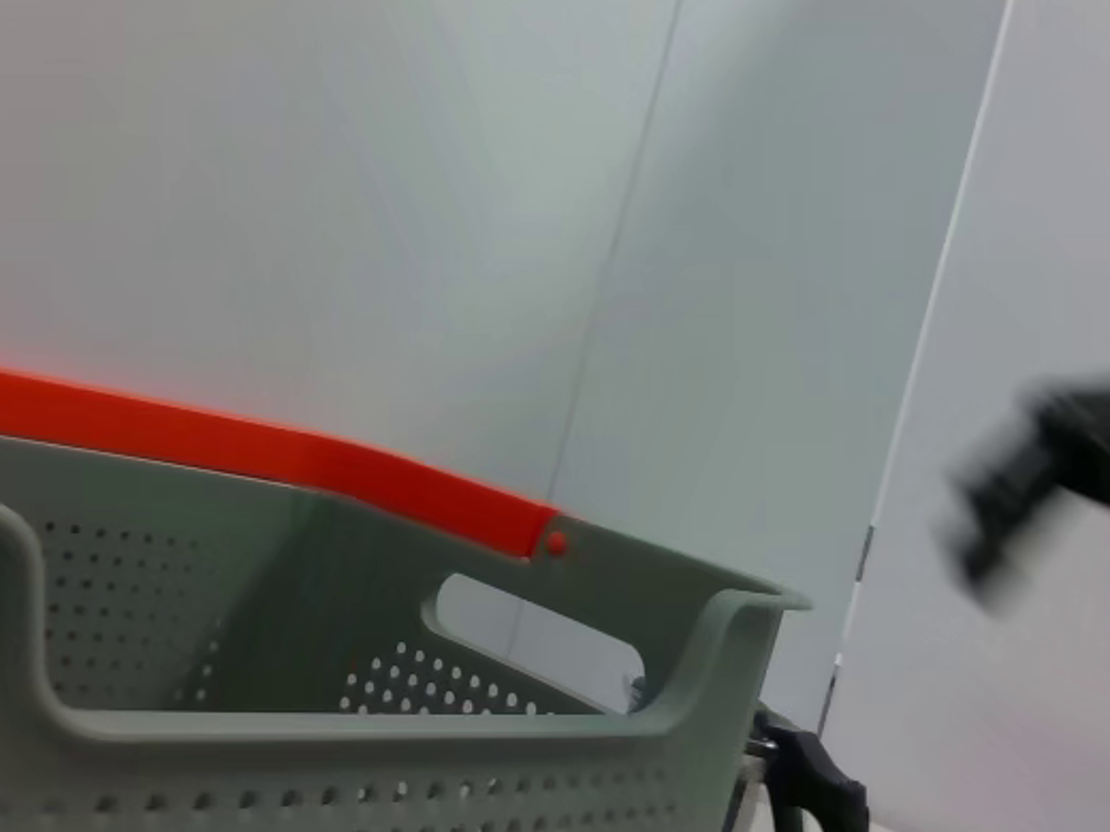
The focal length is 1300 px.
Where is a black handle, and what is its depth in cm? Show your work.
Pixel: (803, 779)
Opposite edges: (771, 798), (860, 785)
Size in the image = √((860 − 771)² + (798 − 785)²) = 90 px
Actual size ≈ 3.9 cm
Depth = focal length × actual size ÷ size in the image = 1300 × 3.9 ÷ 90 = 56.3 cm
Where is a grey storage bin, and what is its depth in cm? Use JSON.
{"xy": [97, 662], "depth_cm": 50.8}
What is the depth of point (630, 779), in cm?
35.1
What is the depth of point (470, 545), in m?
0.525
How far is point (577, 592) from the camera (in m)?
0.487
